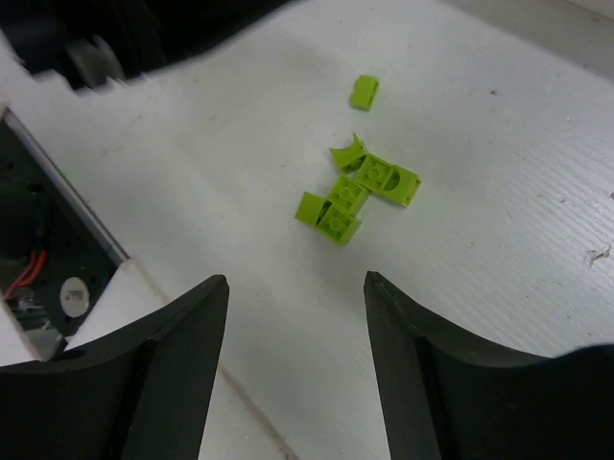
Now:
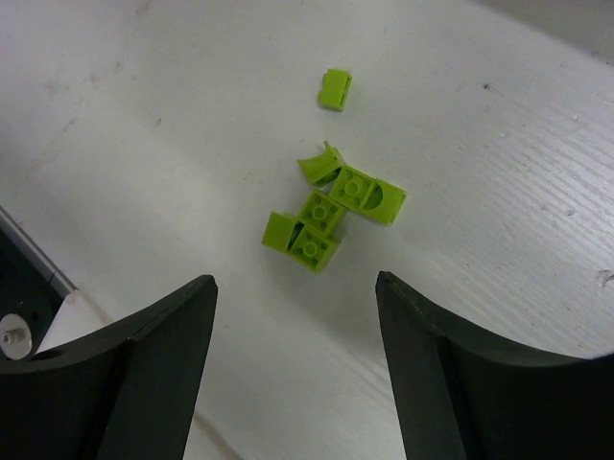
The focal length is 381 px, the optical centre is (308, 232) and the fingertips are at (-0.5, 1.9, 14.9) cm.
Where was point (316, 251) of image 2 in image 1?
[341, 226]
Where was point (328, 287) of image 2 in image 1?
[351, 259]
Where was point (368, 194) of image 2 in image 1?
[388, 178]
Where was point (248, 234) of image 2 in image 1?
[284, 211]
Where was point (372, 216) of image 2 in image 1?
[390, 196]
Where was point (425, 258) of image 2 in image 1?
[434, 236]
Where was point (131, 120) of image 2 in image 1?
[190, 115]
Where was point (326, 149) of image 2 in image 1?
[354, 140]
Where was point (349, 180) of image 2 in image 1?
[372, 167]
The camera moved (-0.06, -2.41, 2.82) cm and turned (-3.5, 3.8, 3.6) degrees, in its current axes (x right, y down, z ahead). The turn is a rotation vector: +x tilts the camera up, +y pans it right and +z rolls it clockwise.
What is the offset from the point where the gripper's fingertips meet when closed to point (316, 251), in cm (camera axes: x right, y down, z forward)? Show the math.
Match in image 1: (341, 226)
Lens distortion: small
With the camera's turn undone = (341, 226) rotated by (3.5, -3.8, -3.6) degrees = (315, 201)
Parallax in y = 201 - 251 = -50 px
Pixels from centre = 201 - 232 = -31 px
Depth = (focal length · move down - pixels from centre · move ahead) / parallax = (381 · (-2.41) - (-31) · 2.82) / (-50) = (-918.21 - (-87.42)) / (-50) = -830.79 / (-50) = 16.6 cm
Right of the camera = (x - centre x) · depth / focal length = (316 - 308) · 16.6 / 381 = 0.3 cm
Down from the camera = (y - centre y) · depth / focal length = (251 - 232) · 16.6 / 381 = 0.8 cm
Offset = (right, down, depth) - fingertips = (0.3, 0.8, 16.6) - (-0.5, 1.9, 14.9) = (0.8, -1.1, 1.7) cm
Between the fingers? no
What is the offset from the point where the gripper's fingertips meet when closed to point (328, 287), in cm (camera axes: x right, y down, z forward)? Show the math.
Match in image 1: (351, 259)
Lens distortion: small
With the camera's turn undone = (351, 259) rotated by (3.5, -3.8, -3.6) degrees = (326, 234)
Parallax in y = 234 - 287 = -53 px
Pixels from centre = 234 - 232 = 2 px
Depth = (focal length · move down - pixels from centre · move ahead) / parallax = (381 · (-2.41) - 2 · 2.82) / (-53) = (-918.21 - 5.64) / (-53) = -923.85 / (-53) = 17.4 cm
Right of the camera = (x - centre x) · depth / focal length = (328 - 308) · 17.4 / 381 = 0.9 cm
Down from the camera = (y - centre y) · depth / focal length = (287 - 232) · 17.4 / 381 = 2.5 cm
Offset = (right, down, depth) - fingertips = (0.9, 2.5, 17.4) - (-0.5, 1.9, 14.9) = (1.4, 0.6, 2.5) cm
Between the fingers? no
